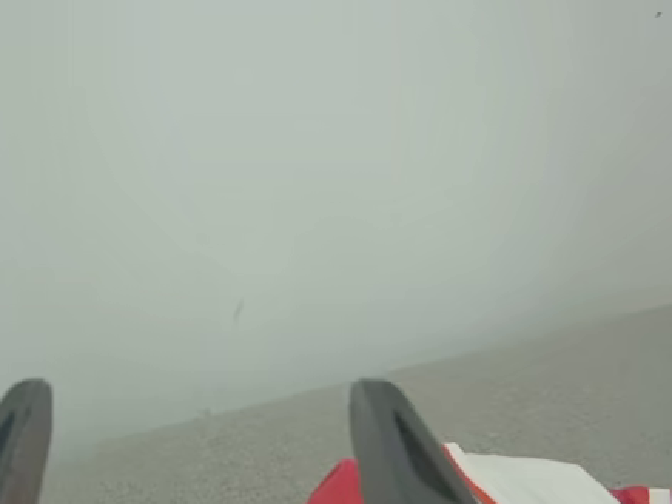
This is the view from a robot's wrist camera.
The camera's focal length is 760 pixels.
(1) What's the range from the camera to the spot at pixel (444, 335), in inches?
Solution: 26.4 inches.
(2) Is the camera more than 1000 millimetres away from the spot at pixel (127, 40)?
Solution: Nope.
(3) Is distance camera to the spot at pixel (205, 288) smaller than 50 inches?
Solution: Yep.
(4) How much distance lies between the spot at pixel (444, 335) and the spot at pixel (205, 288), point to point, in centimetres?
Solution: 23.6 centimetres.
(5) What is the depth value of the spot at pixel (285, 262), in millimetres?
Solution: 560 millimetres.
